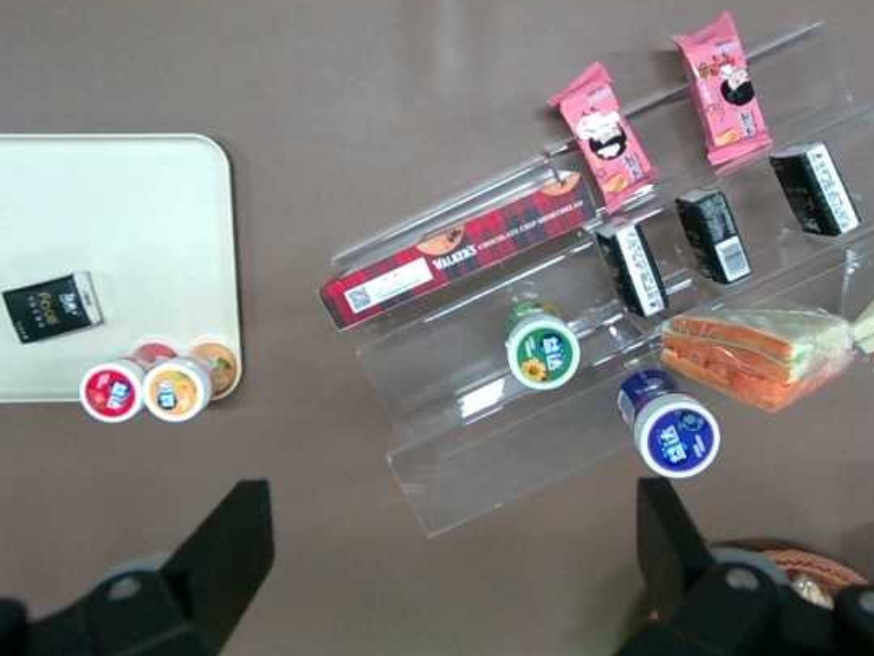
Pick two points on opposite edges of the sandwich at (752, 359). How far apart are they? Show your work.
Physical size ≈ 14.5 cm
Edges: (662, 358), (850, 361)
Size in the image = √((850 - 662)² + (361 - 358)²) = 188 px
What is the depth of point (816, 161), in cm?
48.2
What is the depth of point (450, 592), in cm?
67.8
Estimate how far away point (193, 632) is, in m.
0.081
